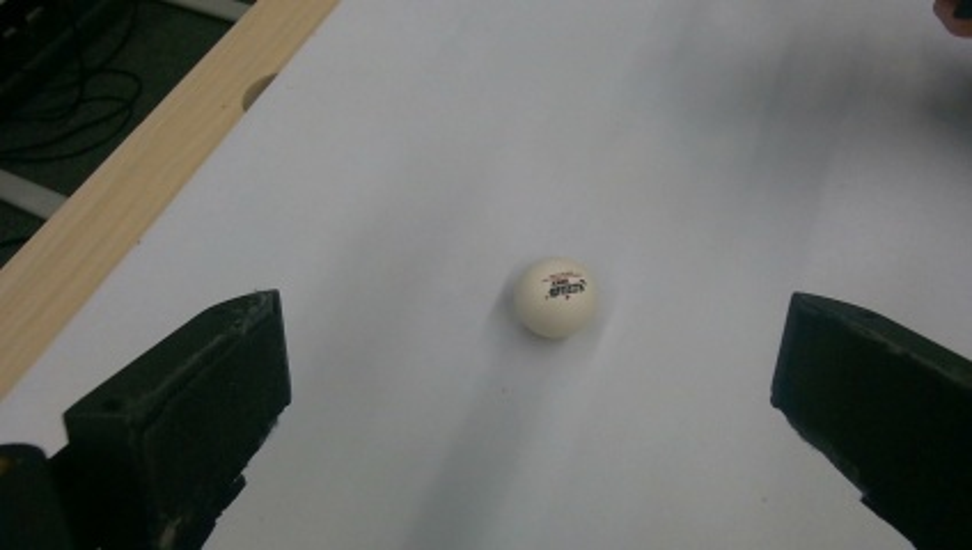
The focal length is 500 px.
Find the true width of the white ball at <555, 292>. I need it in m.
0.039 metres.
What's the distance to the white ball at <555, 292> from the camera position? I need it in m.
0.232 metres.
